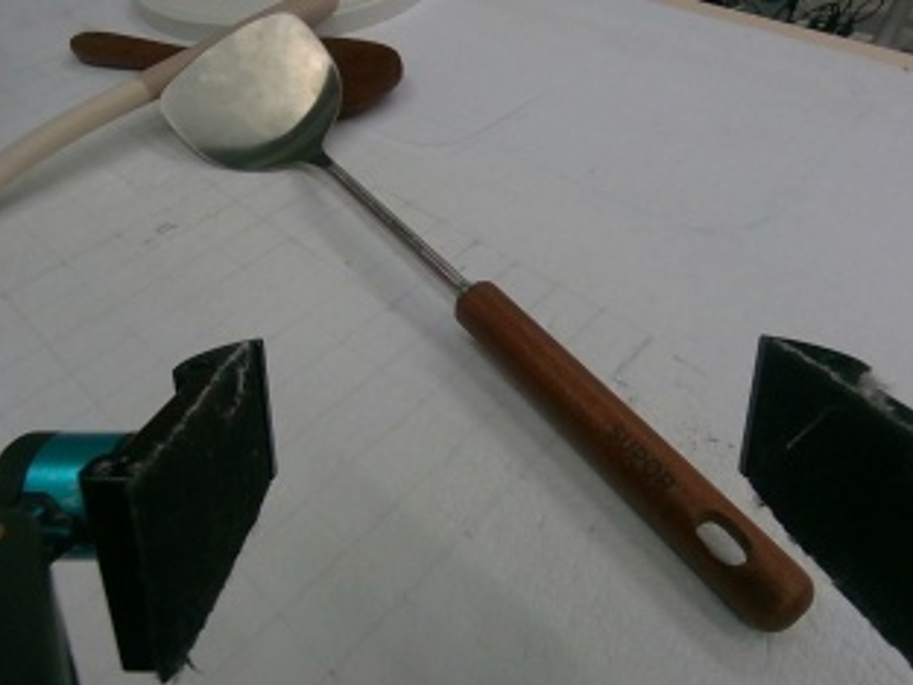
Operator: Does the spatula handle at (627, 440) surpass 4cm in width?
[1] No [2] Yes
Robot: [1]
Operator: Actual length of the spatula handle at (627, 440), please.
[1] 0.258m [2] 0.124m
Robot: [2]
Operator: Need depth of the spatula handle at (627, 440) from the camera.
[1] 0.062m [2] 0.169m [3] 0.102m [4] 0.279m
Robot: [2]
